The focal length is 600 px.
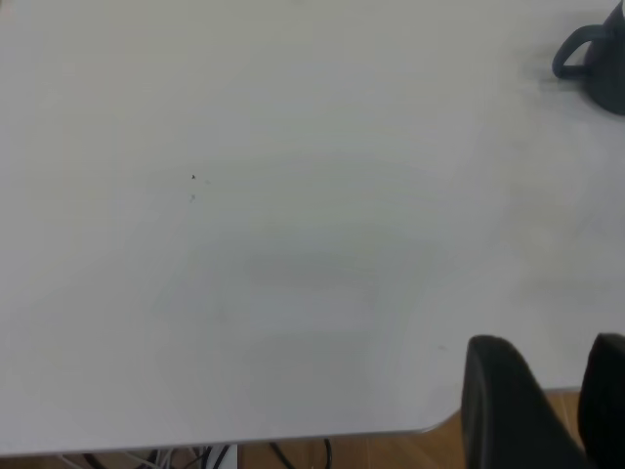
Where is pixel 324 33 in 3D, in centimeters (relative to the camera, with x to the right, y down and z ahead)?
(0.6, -21.6, 62.3)

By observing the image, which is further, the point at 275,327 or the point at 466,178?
the point at 466,178

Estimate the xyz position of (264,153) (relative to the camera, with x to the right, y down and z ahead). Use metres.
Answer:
(-0.052, -0.082, 0.561)

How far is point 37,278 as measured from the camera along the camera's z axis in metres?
0.51

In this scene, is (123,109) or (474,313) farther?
(123,109)

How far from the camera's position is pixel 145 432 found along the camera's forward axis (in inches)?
17.86

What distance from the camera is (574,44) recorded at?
21.42 inches

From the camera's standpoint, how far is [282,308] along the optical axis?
49.3 cm

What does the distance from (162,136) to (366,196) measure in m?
0.20

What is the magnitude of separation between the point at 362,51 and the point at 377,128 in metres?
0.10

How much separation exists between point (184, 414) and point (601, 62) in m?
0.47

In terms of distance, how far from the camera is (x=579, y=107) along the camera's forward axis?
0.57 metres

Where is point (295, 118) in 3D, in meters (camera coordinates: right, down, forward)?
(-0.023, -0.119, 0.577)

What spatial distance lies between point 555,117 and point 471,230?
0.15 meters

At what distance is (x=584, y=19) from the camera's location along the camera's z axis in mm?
621

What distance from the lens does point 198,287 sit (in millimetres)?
503

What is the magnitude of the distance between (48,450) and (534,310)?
0.39m

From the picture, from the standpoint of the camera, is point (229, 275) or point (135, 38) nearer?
point (229, 275)

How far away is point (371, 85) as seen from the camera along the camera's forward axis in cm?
59.2

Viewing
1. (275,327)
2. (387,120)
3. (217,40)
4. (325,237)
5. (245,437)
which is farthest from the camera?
(217,40)

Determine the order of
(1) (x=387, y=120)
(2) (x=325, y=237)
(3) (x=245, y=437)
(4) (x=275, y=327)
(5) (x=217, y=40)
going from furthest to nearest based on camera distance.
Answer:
(5) (x=217, y=40) > (1) (x=387, y=120) > (2) (x=325, y=237) > (4) (x=275, y=327) > (3) (x=245, y=437)

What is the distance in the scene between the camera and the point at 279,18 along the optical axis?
2.083 feet

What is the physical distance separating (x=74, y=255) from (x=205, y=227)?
11.4cm
